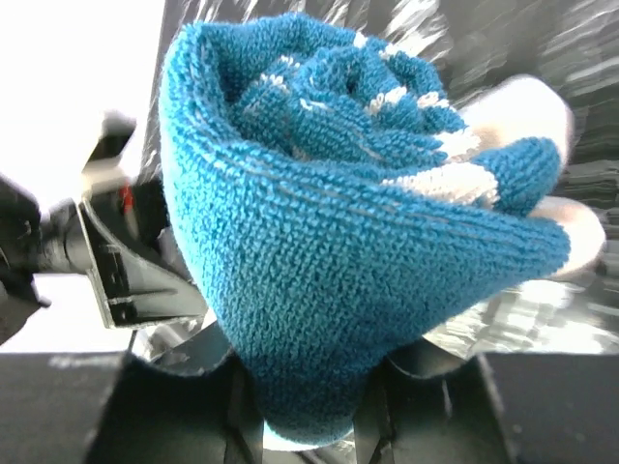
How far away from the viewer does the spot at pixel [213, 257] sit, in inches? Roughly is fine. I'd say 3in.
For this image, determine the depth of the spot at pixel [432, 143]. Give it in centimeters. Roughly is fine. Its depth is about 8cm.
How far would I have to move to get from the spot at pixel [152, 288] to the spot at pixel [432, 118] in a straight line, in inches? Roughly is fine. That's roughly 9in.
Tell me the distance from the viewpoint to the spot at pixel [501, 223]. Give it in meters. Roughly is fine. The spot at pixel [501, 223] sits about 0.06m away.
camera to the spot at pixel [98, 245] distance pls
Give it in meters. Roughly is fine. About 0.25m.
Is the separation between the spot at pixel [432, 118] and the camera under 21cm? Yes.
